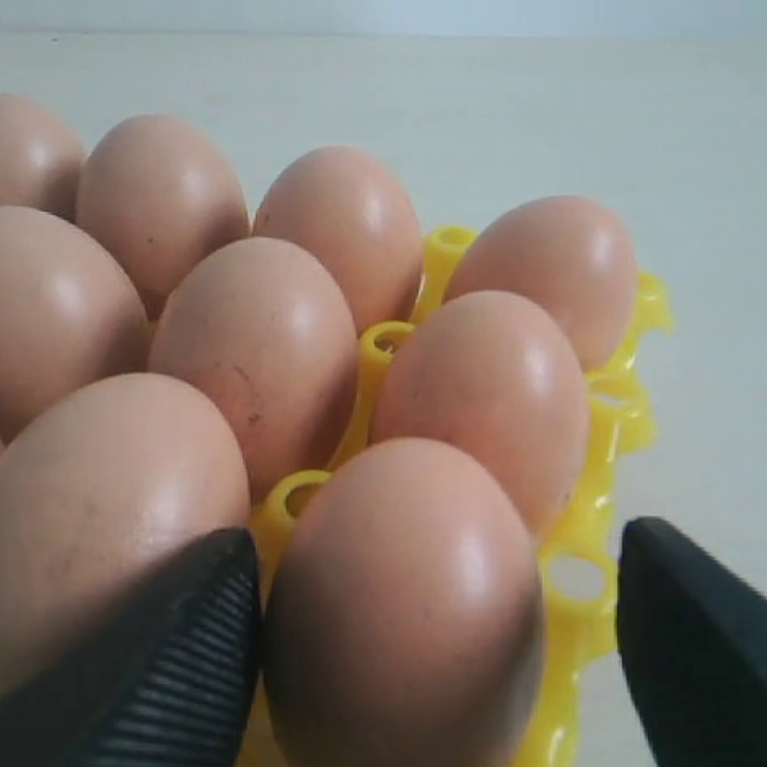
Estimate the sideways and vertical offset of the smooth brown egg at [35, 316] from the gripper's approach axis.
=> left by 3.0 inches, up by 1.0 inches
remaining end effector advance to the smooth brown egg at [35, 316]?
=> 2.0 inches
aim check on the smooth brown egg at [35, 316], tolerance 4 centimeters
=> no
